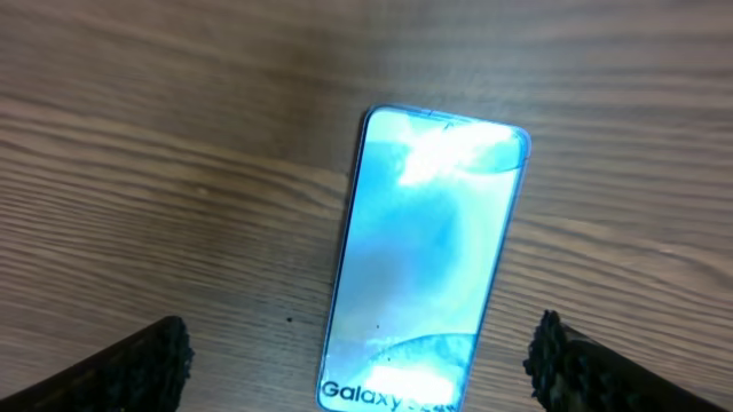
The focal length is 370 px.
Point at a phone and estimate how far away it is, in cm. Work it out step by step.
Pixel: (441, 160)
Edge pixels: (341, 252), (491, 281)
Apparent size = √((491 − 341)² + (281 − 252)²) = 153 px
True size ≈ 7.4 cm
Depth = focal length × true size ÷ apparent size = 370 × 7.4 ÷ 153 = 17.9 cm
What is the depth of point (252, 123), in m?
0.174
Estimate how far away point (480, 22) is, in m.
0.167
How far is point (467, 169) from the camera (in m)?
0.170
